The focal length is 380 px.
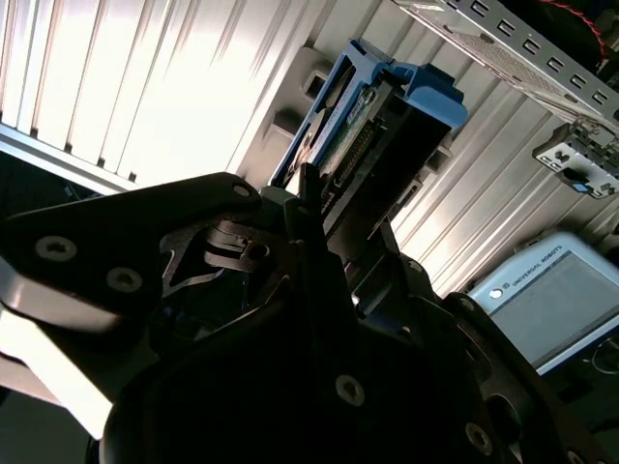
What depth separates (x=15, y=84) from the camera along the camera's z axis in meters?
0.420

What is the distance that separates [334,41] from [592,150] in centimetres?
26.5

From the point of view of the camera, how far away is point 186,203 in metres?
0.095

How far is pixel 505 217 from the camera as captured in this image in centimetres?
51.3

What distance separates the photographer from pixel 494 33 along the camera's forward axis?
242 millimetres

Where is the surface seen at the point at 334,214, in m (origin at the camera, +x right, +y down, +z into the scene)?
(0.009, -0.006, 0.132)

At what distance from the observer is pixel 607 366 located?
70.35 inches

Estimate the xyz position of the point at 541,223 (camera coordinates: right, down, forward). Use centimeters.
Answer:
(31.7, -0.9, 51.7)

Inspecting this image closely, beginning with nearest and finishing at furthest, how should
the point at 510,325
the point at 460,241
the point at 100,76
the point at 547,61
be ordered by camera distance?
1. the point at 547,61
2. the point at 100,76
3. the point at 460,241
4. the point at 510,325

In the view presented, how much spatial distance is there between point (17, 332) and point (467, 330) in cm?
11.0

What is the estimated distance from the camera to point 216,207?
0.325 feet

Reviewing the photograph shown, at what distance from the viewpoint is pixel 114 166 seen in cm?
47.2

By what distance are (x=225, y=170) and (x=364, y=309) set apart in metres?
0.386

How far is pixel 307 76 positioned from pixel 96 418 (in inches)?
15.81

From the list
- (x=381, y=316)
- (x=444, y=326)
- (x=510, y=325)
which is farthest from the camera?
(x=510, y=325)

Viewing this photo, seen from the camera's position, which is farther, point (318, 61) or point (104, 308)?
point (318, 61)

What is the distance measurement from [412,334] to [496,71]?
382 mm

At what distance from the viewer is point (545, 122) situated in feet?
1.465

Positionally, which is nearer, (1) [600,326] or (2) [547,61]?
(2) [547,61]

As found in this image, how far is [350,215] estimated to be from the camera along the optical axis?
0.429 ft

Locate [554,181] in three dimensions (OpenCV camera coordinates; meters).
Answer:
(0.316, -0.063, 0.485)

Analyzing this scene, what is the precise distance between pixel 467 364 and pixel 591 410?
8.592 ft

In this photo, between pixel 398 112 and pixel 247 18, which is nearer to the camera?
pixel 398 112
